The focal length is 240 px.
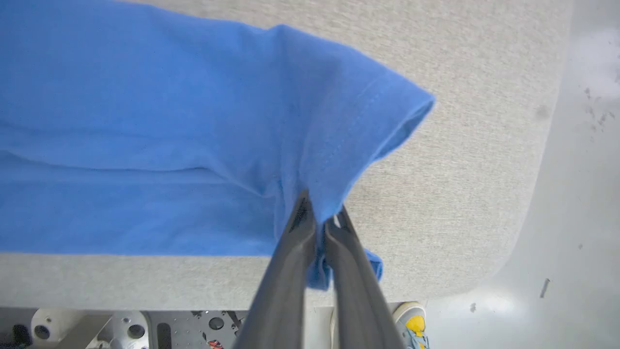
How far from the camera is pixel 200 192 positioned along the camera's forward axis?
0.494ft

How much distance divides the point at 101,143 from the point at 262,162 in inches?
3.46

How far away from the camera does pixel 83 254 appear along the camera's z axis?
14.0 cm

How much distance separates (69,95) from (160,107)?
0.148 feet

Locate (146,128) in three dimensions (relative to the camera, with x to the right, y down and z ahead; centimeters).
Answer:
(-9.2, -2.5, 13.3)

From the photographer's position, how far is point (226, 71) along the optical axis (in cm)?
13.5

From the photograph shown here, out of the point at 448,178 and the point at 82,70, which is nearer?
the point at 82,70

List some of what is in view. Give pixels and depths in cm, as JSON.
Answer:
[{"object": "garment", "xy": [146, 120], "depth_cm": 13.2}]

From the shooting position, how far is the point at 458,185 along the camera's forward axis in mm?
209

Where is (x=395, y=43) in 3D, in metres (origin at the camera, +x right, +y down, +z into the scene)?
(0.060, -0.090, 0.164)

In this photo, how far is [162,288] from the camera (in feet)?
0.55

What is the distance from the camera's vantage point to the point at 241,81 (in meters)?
0.14

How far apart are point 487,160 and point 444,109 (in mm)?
70

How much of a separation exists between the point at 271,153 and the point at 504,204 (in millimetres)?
239

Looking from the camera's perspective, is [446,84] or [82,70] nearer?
[82,70]

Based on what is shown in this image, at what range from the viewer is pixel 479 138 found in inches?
8.02

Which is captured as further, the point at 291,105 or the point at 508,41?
the point at 508,41

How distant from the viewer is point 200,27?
12.5 centimetres
